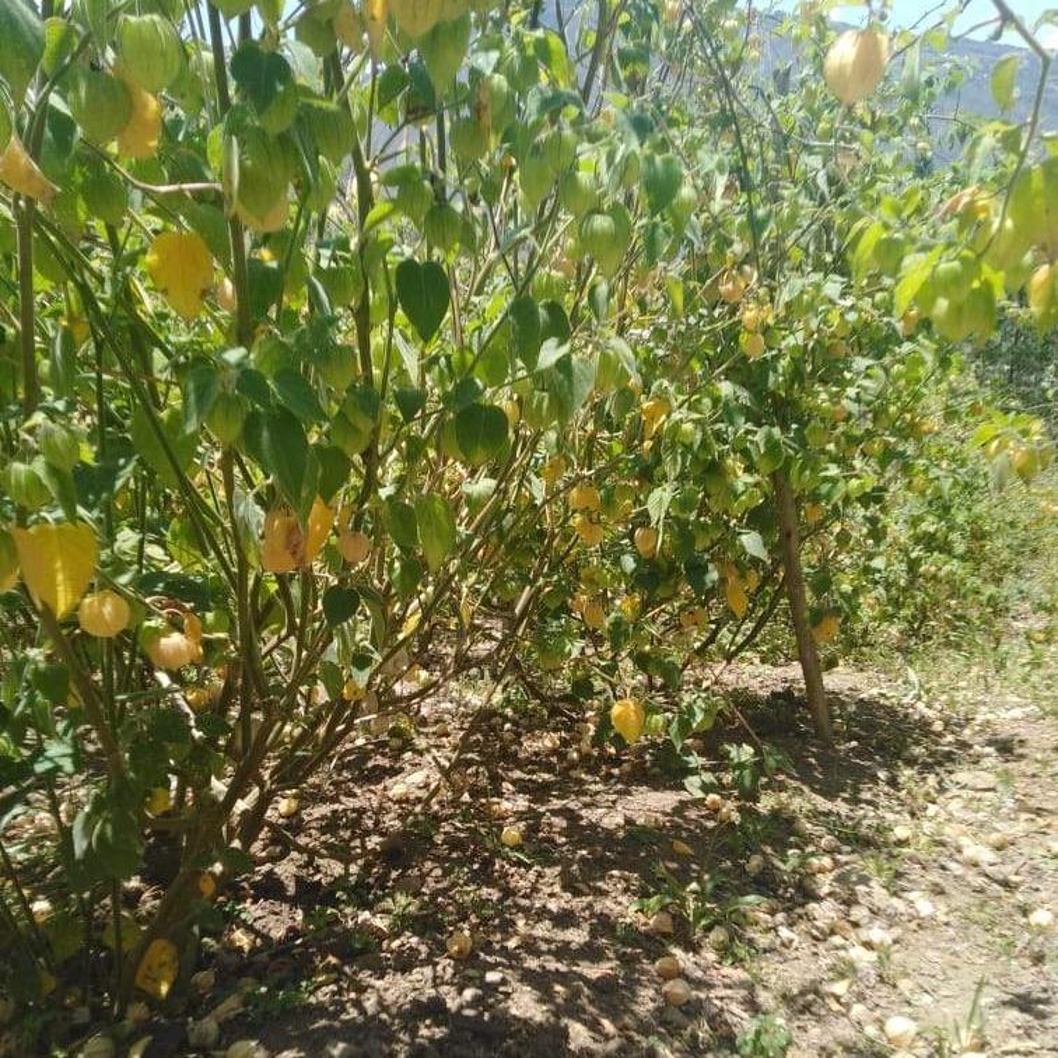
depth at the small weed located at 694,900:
156 centimetres
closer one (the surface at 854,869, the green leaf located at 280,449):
the green leaf located at 280,449
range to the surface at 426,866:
163 centimetres
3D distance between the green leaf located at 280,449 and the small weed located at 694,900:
96 centimetres
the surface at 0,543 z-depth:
89 centimetres
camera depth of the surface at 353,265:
104 centimetres
